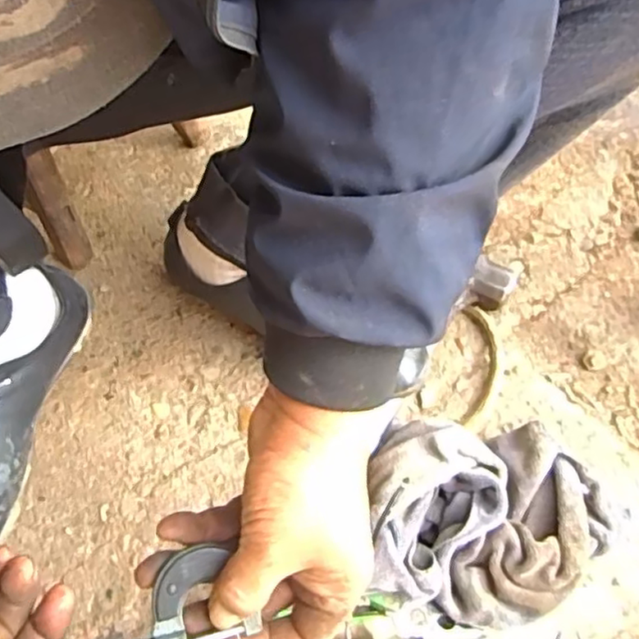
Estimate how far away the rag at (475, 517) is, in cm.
48.2
